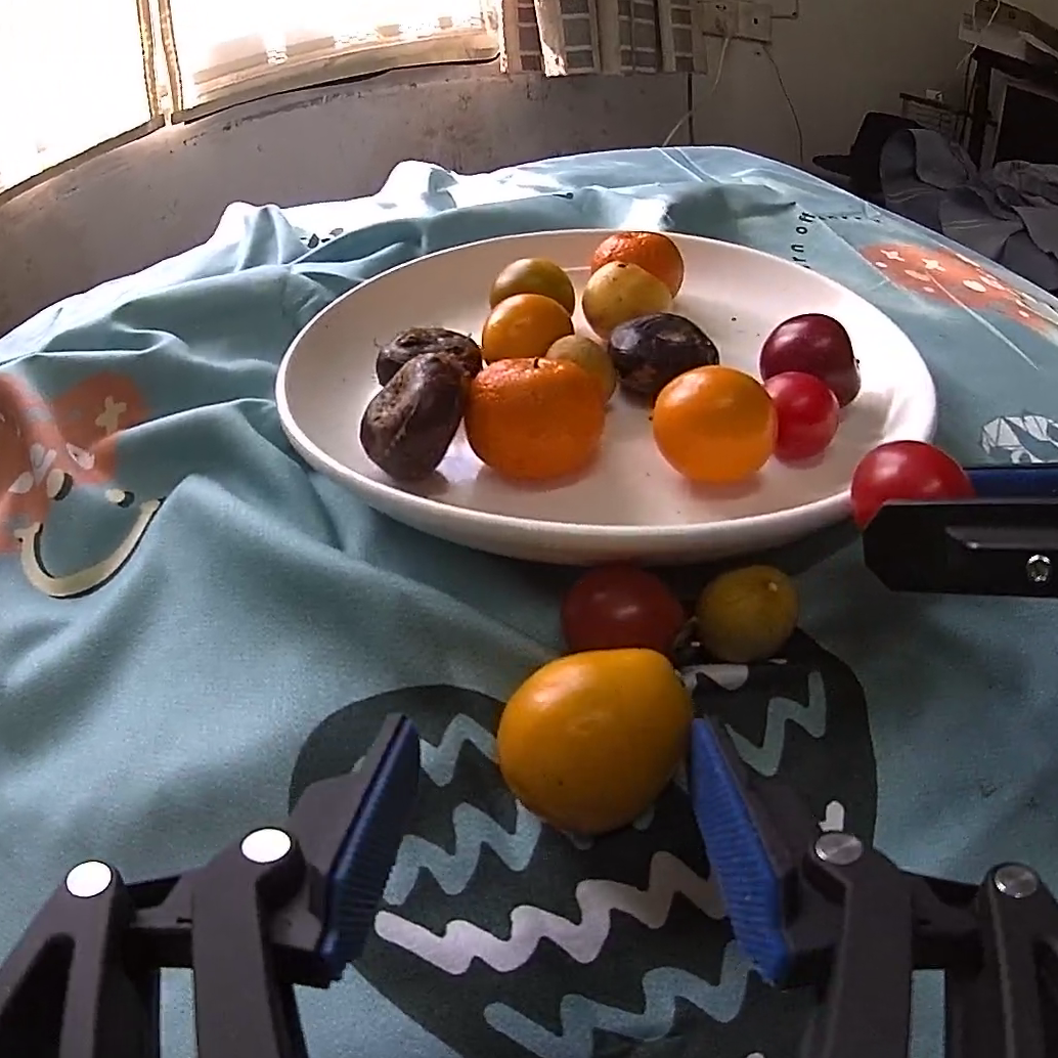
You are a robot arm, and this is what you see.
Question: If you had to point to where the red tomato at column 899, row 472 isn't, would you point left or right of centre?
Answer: Left.

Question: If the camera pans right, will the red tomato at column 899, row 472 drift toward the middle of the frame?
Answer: Yes.

